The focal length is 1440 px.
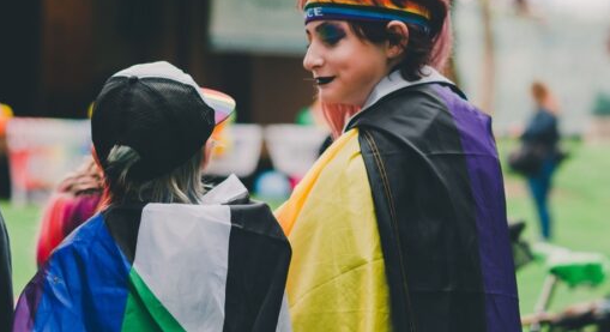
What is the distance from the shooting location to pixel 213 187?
9.36 ft

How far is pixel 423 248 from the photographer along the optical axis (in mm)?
2873

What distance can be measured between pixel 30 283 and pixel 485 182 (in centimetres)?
95

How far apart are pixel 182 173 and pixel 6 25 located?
21.2 metres

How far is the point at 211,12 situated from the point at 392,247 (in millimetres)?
15209

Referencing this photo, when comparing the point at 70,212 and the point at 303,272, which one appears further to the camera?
the point at 70,212

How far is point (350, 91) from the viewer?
3101 millimetres

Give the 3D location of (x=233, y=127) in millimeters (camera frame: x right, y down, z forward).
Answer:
(-830, -442, 16646)

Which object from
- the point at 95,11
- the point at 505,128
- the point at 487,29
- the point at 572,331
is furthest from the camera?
the point at 487,29

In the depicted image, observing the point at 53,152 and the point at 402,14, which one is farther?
the point at 53,152

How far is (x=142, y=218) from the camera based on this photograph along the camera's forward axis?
265cm

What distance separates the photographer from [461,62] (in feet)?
114

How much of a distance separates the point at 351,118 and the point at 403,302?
0.45 metres

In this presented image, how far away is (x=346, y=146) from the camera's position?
299 cm

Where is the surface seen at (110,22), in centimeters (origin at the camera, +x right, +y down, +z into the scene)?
(-294, -218, 2185)

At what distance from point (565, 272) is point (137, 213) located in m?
2.81

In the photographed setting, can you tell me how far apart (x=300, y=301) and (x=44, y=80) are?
67.9 ft

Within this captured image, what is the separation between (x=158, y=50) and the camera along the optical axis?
18.2 m

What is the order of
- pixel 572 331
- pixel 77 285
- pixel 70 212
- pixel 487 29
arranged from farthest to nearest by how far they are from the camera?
pixel 487 29, pixel 572 331, pixel 70 212, pixel 77 285

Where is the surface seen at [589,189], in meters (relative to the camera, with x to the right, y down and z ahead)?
(4.20, 0.36, 21.51)

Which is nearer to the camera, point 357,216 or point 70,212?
point 357,216

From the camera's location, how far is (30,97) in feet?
75.7

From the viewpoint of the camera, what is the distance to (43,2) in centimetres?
2256
